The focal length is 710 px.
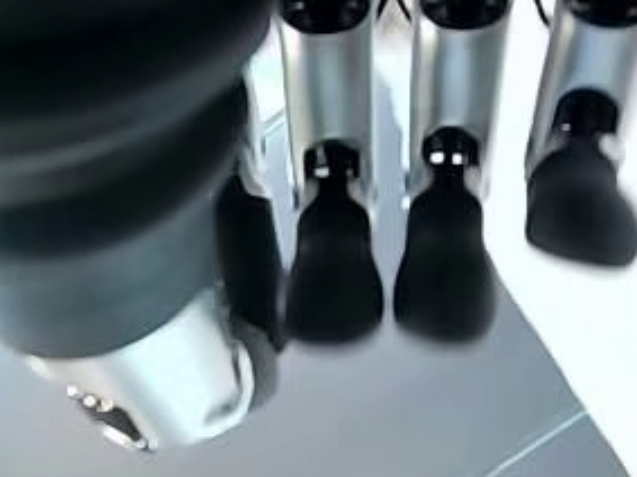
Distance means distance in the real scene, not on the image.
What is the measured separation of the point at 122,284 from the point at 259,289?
0.054 meters

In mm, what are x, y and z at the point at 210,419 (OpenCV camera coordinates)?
(-20, 34, 132)

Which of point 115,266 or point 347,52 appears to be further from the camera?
point 347,52

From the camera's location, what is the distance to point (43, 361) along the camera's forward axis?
0.105 m

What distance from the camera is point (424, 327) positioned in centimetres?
14.5

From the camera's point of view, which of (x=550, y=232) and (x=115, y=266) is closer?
(x=115, y=266)

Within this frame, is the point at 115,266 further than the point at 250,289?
No

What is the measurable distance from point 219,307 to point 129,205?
47mm

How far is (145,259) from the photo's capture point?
0.083 metres

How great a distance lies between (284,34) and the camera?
135 mm

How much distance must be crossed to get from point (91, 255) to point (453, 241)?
8.9cm

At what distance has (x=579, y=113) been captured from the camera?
5.50 inches

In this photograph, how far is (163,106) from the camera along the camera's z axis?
6.7cm

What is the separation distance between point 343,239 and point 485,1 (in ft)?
0.179

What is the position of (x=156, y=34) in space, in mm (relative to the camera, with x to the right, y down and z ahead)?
(-14, -18, 63)

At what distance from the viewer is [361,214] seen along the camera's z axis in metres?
0.152

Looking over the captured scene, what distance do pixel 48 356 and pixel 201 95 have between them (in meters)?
0.048

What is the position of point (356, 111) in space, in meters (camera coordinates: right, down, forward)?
(0.008, -0.027, 0.152)

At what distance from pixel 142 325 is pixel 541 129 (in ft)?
0.299

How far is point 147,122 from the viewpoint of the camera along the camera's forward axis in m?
0.068

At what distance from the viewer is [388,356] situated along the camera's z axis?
56.79 inches
